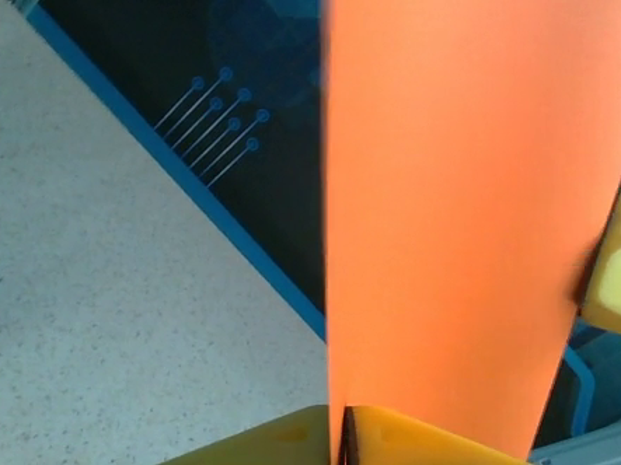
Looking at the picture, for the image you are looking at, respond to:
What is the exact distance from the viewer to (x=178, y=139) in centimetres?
79.3

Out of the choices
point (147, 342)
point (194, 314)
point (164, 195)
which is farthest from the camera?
point (164, 195)

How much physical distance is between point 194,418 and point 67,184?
0.272 meters

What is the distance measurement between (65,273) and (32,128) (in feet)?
0.617

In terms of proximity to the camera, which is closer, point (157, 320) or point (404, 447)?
point (404, 447)

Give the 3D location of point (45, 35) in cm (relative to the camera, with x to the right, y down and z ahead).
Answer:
(-35.1, -26.2, 73.7)

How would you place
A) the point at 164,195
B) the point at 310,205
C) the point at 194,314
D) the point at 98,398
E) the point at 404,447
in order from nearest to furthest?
the point at 404,447, the point at 98,398, the point at 194,314, the point at 164,195, the point at 310,205

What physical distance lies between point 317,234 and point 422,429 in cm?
71.5

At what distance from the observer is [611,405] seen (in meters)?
0.759

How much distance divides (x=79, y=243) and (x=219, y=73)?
329mm

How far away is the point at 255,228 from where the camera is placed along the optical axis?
0.811 m

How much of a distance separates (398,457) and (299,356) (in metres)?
0.635

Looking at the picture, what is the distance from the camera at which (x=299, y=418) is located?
0.269 feet

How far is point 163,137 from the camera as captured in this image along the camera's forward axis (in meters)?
0.796

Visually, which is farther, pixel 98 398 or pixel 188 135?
pixel 188 135

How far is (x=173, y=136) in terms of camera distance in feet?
2.603

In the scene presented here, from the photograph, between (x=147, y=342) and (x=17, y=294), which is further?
(x=147, y=342)

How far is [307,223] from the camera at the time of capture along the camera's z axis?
79.0 centimetres

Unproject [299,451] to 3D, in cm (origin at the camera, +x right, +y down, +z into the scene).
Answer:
(-0.1, 2.9, 7.2)

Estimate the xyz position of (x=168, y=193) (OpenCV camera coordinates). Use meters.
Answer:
(-0.179, -0.049, 0.702)

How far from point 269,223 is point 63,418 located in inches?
17.26

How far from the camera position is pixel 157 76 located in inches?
30.33

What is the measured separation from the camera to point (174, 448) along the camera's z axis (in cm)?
46.5
